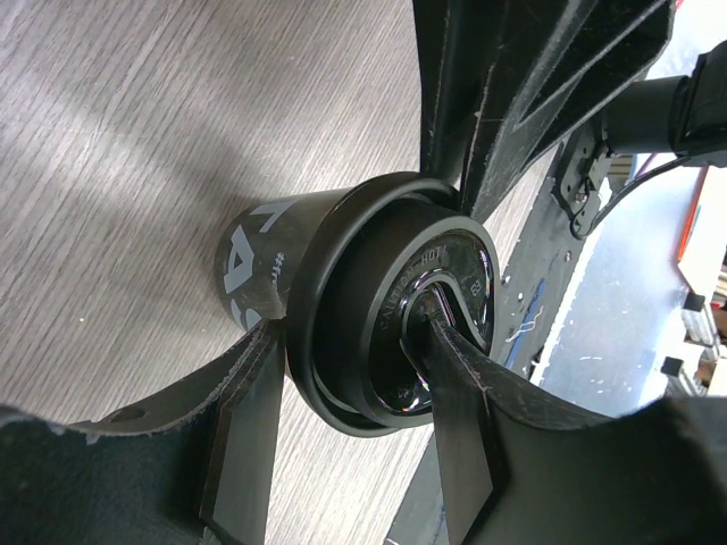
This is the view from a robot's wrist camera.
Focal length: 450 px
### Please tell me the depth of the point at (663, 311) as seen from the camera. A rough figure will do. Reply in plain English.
Relative to the camera, the point at (663, 311) sits at a depth of 26 in.

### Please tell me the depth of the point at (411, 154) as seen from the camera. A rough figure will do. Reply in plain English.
Relative to the camera, the point at (411, 154) sits at a depth of 11 in.

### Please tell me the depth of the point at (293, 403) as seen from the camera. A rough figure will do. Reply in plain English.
Relative to the camera, the point at (293, 403) sits at a depth of 10 in.

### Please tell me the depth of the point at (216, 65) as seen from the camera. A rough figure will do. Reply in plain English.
Relative to the camera, the point at (216, 65) sits at a depth of 7 in.

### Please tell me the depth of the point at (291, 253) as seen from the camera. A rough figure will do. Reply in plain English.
Relative to the camera, the point at (291, 253) sits at a depth of 6 in.

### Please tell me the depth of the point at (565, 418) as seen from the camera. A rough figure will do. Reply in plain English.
Relative to the camera, the point at (565, 418) sits at a depth of 3 in.

